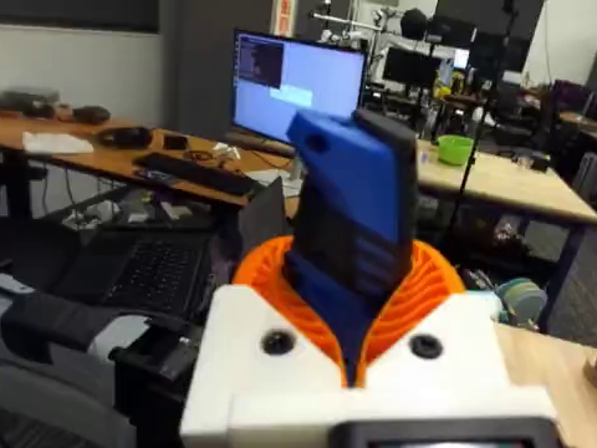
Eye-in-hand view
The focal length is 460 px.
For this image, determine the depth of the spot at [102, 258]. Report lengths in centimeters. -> 91.6
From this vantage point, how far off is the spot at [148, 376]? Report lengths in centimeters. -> 37.6
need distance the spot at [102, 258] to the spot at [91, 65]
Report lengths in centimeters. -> 216.8
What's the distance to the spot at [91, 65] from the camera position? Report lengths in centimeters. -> 268.2
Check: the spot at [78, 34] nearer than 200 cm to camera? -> Nope.
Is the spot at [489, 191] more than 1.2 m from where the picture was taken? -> Yep.
